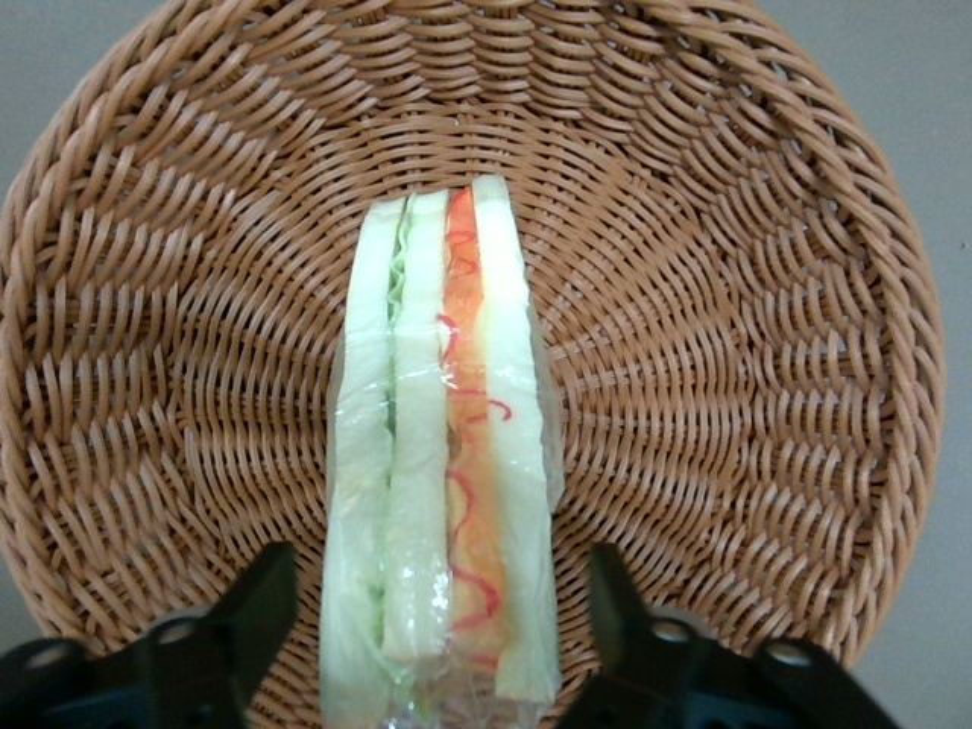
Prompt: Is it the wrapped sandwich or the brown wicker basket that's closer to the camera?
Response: the wrapped sandwich

